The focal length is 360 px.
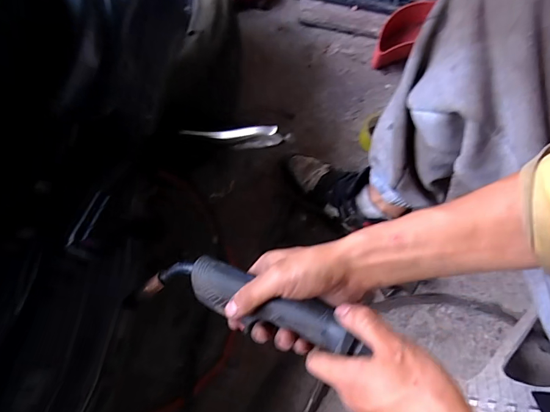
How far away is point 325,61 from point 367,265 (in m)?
0.75

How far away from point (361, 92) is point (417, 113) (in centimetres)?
49.3

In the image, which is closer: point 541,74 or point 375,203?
point 541,74

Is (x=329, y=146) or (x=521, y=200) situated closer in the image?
(x=521, y=200)

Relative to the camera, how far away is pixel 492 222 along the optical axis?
0.926 ft

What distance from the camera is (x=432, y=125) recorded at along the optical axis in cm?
39.8

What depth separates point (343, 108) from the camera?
862 mm

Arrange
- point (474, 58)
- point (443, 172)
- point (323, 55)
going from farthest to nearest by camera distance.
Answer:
point (323, 55), point (443, 172), point (474, 58)

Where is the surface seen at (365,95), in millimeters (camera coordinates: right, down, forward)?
(218, -266, 871)

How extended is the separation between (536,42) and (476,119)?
7.6cm

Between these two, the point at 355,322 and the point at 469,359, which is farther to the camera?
the point at 469,359

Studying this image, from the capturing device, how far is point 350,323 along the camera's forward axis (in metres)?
0.29

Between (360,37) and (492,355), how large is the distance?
791 millimetres

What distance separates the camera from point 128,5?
51.4 cm

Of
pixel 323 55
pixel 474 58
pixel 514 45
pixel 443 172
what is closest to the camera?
pixel 514 45

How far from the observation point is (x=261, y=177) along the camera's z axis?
30.56 inches

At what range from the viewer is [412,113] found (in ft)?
1.38

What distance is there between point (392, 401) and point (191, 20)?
64.6 cm

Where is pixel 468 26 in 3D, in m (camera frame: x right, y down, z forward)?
(0.181, -0.168, 0.338)

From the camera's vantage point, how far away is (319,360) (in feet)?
1.00

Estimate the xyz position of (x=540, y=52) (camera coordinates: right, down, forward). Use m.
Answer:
(0.223, -0.129, 0.304)

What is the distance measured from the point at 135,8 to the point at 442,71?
1.411 ft

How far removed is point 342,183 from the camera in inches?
25.41
